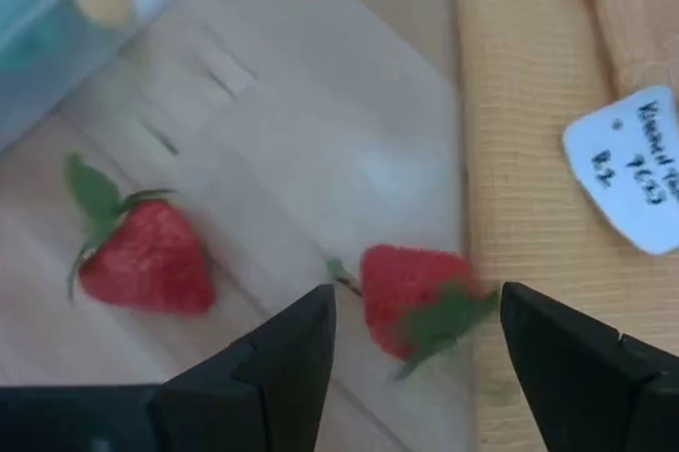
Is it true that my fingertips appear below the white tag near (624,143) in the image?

Yes.

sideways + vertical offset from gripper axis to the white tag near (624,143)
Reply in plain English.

0.066 m right and 0.035 m up, then it's aligned.

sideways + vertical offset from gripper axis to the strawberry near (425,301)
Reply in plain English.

0.002 m right and 0.005 m down, then it's aligned.

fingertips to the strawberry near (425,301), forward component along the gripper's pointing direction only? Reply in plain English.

0.007 m ahead.

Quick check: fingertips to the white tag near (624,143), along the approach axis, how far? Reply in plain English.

The white tag near (624,143): 0.034 m.

